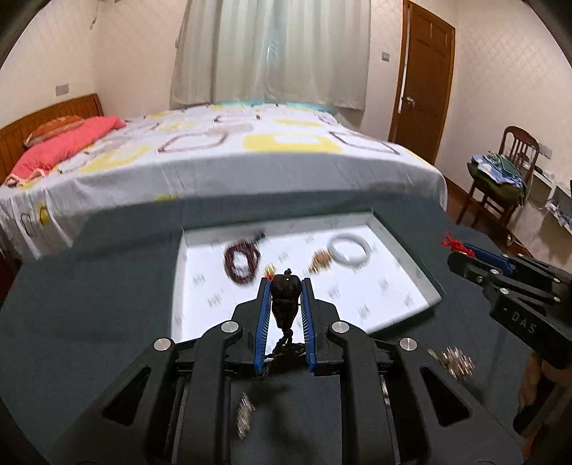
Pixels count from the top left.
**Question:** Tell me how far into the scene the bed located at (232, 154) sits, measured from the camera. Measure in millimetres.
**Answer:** The camera is 478 millimetres from the bed located at (232, 154).

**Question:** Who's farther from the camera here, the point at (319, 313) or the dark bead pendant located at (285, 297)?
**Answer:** The dark bead pendant located at (285, 297) is deeper.

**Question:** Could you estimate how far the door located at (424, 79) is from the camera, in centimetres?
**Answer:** It's 151.6 centimetres away.

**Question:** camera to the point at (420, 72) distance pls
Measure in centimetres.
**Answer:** Depth: 147.1 centimetres.

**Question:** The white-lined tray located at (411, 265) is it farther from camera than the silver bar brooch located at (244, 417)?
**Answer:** yep

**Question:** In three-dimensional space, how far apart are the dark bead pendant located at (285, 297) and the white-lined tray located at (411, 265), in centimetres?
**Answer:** About 25.9 centimetres.

